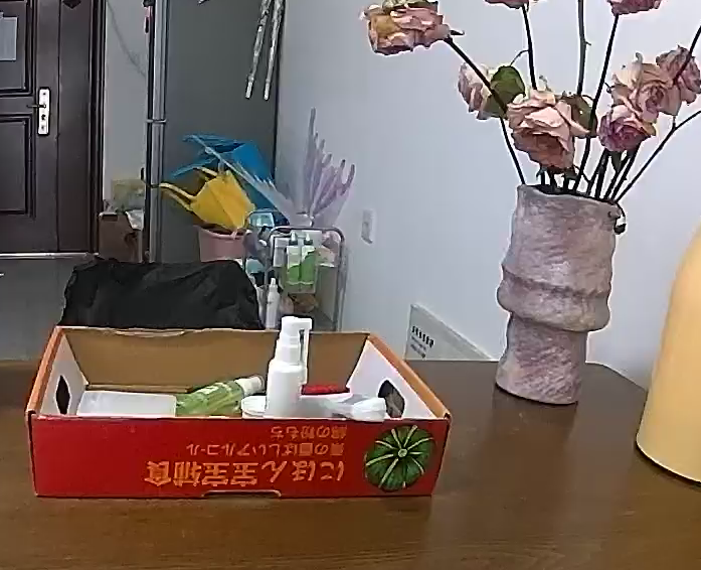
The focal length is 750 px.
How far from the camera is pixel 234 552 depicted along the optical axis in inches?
19.44

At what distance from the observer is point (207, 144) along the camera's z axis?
2.927m

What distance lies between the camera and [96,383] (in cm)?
74.1

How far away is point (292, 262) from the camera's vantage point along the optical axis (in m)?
2.268

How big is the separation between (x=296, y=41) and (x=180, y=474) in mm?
2724

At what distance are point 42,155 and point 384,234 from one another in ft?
10.905

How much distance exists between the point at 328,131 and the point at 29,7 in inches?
114.09

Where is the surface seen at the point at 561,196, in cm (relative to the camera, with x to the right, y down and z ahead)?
(23.6, -10.1, 81.1)

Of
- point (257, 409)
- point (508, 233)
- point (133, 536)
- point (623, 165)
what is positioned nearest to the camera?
point (133, 536)

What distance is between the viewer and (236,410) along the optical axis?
28.29 inches

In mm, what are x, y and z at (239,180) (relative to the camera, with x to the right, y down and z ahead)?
(-427, -416, 2956)

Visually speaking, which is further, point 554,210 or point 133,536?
point 554,210

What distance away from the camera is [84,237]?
4.817 metres

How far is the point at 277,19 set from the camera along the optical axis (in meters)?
3.220

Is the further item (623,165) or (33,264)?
(33,264)

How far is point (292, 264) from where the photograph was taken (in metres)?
2.271

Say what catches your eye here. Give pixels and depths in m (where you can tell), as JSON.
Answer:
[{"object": "green tube", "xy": [218, 398]}, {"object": "wooden table", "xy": [178, 559], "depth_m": 0.475}, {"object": "white spray bottle", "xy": [286, 365], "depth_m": 0.603}, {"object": "red cardboard box", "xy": [238, 460], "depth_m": 0.558}]

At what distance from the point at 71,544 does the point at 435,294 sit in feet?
4.627
